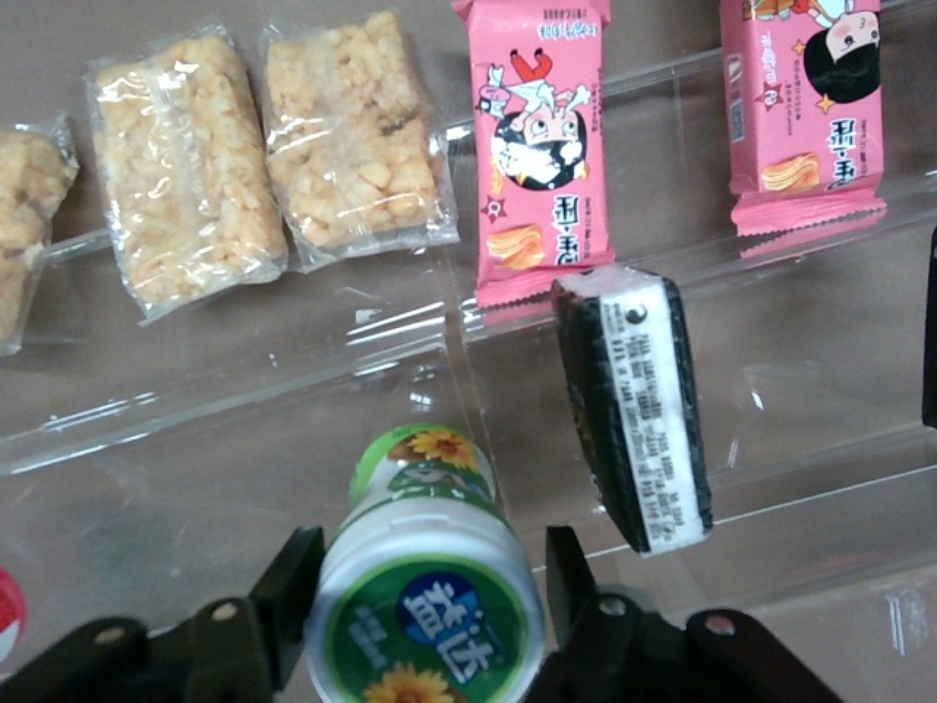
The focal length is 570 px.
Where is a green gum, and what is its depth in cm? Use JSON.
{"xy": [425, 615], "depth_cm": 12.1}
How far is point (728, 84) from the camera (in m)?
0.23
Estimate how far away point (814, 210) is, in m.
0.22
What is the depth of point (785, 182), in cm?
21.3
